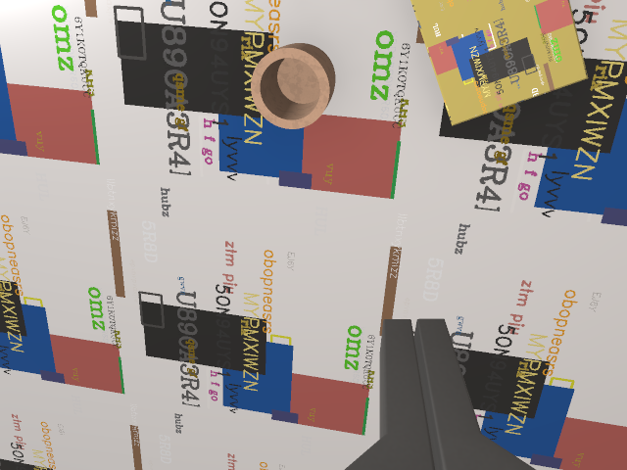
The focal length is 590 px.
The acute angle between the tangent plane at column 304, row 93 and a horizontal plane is 0°.
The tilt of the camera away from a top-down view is 27°.
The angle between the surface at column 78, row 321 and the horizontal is 0°.
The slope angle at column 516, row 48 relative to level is 0°.
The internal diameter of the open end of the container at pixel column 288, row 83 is 0.031 metres.
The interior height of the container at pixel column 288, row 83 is 0.031 metres.
